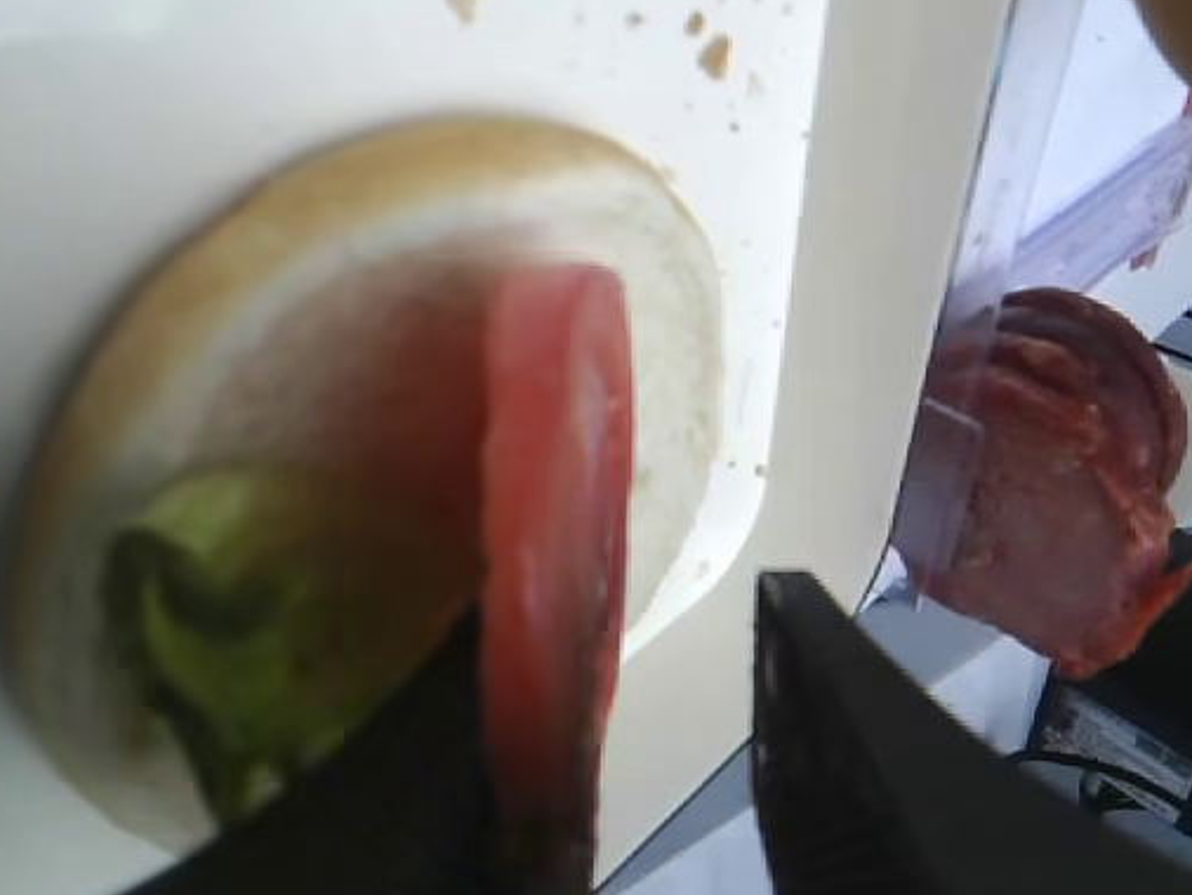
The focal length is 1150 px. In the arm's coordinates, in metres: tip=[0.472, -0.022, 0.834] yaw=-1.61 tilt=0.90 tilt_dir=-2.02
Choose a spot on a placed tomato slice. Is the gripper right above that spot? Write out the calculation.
Placed tomato slice: pixel (557, 561)
Where the gripper would land: (391, 473)
Gap right in the image ~ -0.014 m, after correcting for the viewing angle (in raw pixels, the point is right of the landing spot)
Gap up in the image ~ 0.027 m, after correcting for the viewing angle (in raw pixels, the point is below the landing spot)
Image right, in the arm's axes = (cos(yaw), sin(yaw)) = (cos(-1.61), sin(-1.61)) = (-0.039, -0.999)
Image up, in the arm's axes = (-sin(yaw), cos(yaw)) = (0.999, -0.039)
Move = gap right * image right + gap up * image up = -0.014 * (-0.039, -0.999) + 0.027 * (0.999, -0.039) = (0.028, 0.013) m
New position = tip + move = (0.472, -0.022) + (0.028, 0.013) = (0.500, -0.009) m
Length of the move = sqrt(0.028**2 + 0.013**2) = 0.031 m
Lined up (within 0.02 m)? 0.031 >= 0.02, so no
